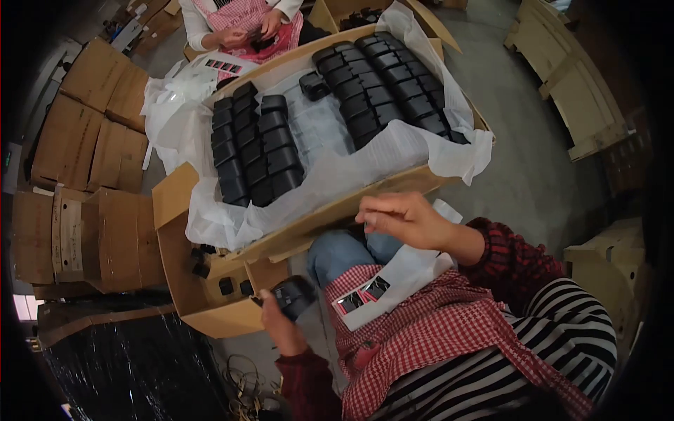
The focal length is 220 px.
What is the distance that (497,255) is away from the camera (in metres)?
0.223

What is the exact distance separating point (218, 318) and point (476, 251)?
0.965 meters

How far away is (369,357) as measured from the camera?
26.1cm

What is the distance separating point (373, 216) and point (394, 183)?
0.536 ft

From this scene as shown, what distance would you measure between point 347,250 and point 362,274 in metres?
0.063

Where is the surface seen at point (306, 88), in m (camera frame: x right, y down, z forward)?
(-0.069, -0.341, 0.508)

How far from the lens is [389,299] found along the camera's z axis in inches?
16.46

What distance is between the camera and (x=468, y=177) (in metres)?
0.343

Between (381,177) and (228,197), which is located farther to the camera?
(228,197)

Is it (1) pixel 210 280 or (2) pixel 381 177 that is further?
(1) pixel 210 280

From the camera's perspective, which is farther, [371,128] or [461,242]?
[371,128]

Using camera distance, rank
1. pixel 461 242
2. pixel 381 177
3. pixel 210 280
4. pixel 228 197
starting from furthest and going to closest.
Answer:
pixel 210 280 > pixel 228 197 > pixel 381 177 > pixel 461 242

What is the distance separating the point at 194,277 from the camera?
903mm

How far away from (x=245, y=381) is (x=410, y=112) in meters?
1.447

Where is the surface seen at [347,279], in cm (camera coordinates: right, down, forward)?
(3.3, 13.6, 44.1)

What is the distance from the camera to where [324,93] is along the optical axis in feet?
1.810

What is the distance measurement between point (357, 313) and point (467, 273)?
24.8 centimetres

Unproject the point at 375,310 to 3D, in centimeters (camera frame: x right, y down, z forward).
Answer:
(9.2, 20.4, 42.1)

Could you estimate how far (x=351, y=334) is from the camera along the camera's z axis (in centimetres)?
43.0

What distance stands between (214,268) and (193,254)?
14.2 cm

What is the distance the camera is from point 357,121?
467mm

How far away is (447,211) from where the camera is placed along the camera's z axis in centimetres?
41.3

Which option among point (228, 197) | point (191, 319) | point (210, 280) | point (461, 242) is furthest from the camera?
point (210, 280)
